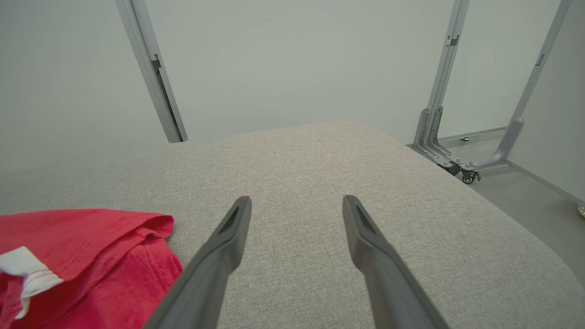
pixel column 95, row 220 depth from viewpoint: 0.213 metres
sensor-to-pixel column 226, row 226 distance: 0.086 metres
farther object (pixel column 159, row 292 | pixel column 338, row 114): Pixel column 338, row 114
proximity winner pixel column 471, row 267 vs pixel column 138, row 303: Pixel column 138, row 303
